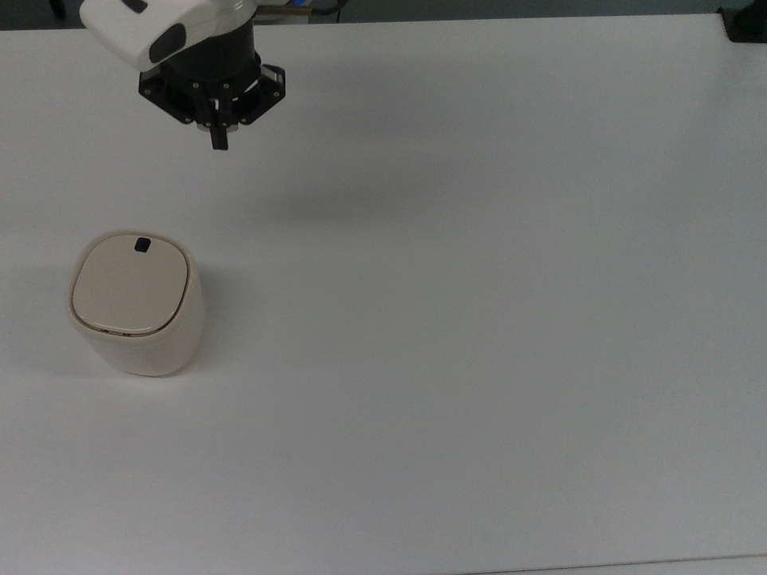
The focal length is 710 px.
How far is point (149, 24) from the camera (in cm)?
47.7
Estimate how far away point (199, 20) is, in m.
0.491
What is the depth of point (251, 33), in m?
0.557
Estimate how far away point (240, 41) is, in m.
0.544
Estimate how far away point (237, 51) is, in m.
0.549
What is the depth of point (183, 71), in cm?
55.8
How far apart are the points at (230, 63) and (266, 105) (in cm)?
7.8
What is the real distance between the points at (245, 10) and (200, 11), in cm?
4.2
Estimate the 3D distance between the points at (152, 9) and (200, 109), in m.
0.150
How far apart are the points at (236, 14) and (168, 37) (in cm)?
5.3
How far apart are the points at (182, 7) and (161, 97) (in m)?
0.150
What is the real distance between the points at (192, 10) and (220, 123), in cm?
17.5
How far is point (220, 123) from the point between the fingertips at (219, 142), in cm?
4.7
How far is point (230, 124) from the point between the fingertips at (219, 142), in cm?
4.7
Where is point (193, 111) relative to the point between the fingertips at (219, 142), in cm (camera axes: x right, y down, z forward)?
-1.6, -1.8, -5.1
